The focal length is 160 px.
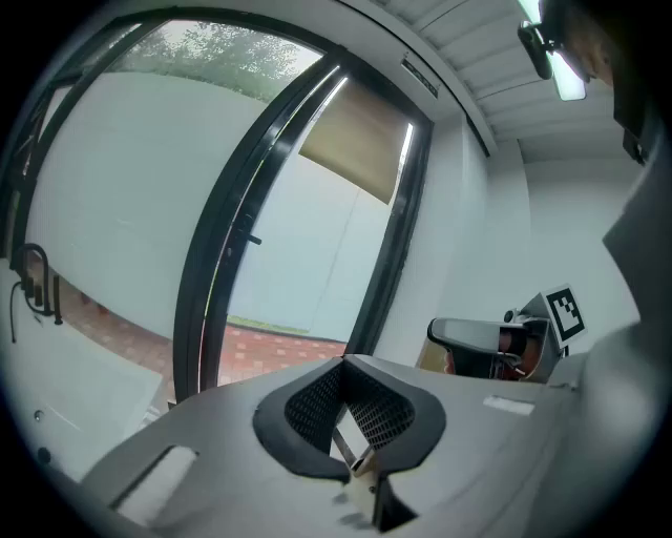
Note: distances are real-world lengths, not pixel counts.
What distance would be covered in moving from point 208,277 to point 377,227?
82.3cm

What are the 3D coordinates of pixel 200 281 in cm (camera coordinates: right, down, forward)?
(-48.4, 3.8, 44.9)

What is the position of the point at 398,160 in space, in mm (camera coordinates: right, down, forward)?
(363, -669, 814)

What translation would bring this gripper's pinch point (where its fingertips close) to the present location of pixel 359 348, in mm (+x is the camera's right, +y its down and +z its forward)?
(112, 395, 740)

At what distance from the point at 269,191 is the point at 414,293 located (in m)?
0.850

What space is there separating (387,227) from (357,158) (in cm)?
41.0

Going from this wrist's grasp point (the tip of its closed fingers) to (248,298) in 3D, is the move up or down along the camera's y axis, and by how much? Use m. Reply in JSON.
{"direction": "down", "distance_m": 0.066}

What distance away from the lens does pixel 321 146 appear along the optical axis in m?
0.637

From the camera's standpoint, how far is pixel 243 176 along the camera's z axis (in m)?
0.481

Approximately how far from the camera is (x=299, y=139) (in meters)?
0.607

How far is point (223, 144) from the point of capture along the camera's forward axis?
445 millimetres

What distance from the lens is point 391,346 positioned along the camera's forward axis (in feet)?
2.613

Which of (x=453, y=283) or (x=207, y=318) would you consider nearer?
(x=207, y=318)

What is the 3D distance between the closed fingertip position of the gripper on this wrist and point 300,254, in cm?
61.7

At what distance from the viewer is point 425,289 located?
75.5 cm

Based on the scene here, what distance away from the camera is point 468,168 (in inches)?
29.20

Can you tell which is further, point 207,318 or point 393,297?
point 393,297

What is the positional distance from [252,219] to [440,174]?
110.7cm

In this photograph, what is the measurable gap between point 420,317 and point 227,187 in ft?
3.296

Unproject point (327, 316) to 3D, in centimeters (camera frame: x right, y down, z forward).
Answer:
(-5.7, 23.1, 76.5)

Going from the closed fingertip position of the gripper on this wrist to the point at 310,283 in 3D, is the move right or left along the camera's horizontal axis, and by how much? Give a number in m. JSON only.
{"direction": "left", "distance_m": 0.138}

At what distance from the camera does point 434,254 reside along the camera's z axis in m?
0.770

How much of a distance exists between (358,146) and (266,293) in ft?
2.824

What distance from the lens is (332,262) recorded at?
759 millimetres

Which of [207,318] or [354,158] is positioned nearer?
[207,318]
